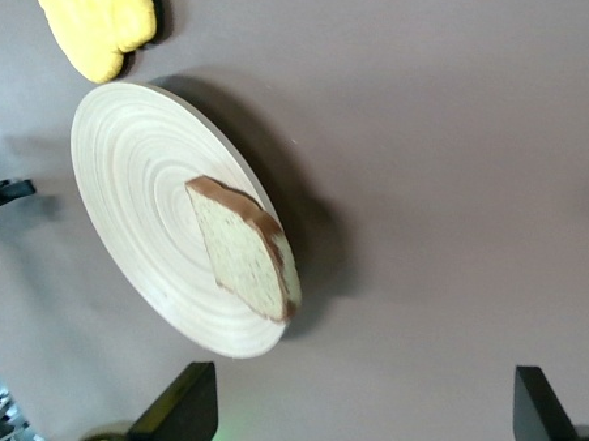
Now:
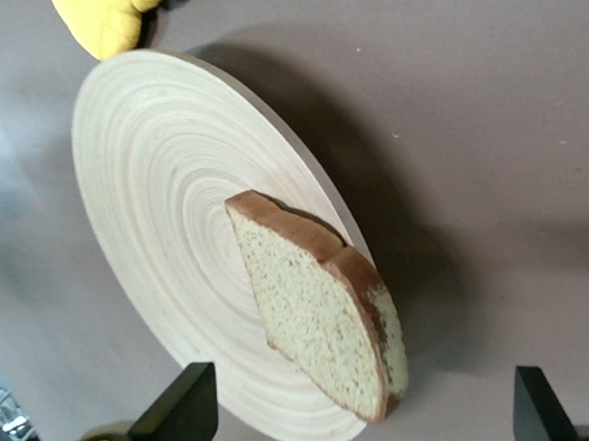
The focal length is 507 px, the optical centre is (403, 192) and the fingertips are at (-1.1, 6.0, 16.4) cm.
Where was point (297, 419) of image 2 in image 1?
[239, 337]
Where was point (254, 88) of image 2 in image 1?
[201, 109]
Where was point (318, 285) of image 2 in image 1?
[243, 234]
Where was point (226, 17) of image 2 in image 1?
[183, 58]
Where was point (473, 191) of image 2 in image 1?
[341, 175]
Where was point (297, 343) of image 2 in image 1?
[234, 278]
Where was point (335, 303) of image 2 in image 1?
[254, 245]
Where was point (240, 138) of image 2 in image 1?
[194, 140]
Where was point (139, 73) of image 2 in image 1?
[123, 96]
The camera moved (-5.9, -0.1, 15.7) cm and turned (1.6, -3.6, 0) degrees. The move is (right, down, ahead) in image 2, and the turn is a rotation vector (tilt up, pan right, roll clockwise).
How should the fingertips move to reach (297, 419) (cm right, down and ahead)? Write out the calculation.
Match in image 1: (239, 337)
Lens distortion: small
With the camera's turn undone = (239, 337) rotated by (-1.6, 3.6, 0) degrees = (272, 350)
Parallax in y = 350 − 419 = -69 px
Pixels from centre = 350 − 192 = 158 px
Depth = (focal length × move down − pixels from centre × move ahead) / parallax = (507 × (-0.1) − 158 × 15.7) / (-69) = (-50.7 − 2480.6) / (-69) = -2531.3 / (-69) = 36.7 cm
Right of the camera ≈ -7.7 cm
Down from the camera ≈ 16.6 cm
Offset = (right, down, depth) − fingertips = (-7.7, 16.6, 36.7) − (-1.1, 6.0, 16.4) = (-6.6, 10.6, 20.3) cm
Would the fingertips close on that exact spot? no
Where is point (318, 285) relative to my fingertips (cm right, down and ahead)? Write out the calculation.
Match in image 1: (243, 234)
Lens distortion: small
With the camera's turn undone = (243, 234) rotated by (-1.6, 3.6, 0) degrees = (277, 247)
Parallax in x = 277 − 318 = -41 px
Pixels from centre = 277 − 403 = -126 px
Depth = (focal length × move right − pixels from centre × move ahead) / parallax = (507 × (-5.9) − (-126) × 15.7) / (-41) = (-2991.3 − (-1978.2)) / (-41) = -1013.1 / (-41) = 24.7 cm
Right of the camera = (x − centre x) × depth / focal length = (318 − 403) × 24.7 / 507 = -4.1 cm
Down from the camera = (y − centre y) × depth / focal length = (285 − 192) × 24.7 / 507 = 4.5 cm
Offset = (right, down, depth) − fingertips = (-4.1, 4.5, 24.7) − (-1.1, 6.0, 16.4) = (-3.0, -1.5, 8.3) cm
Would the fingertips close on that exact spot? no
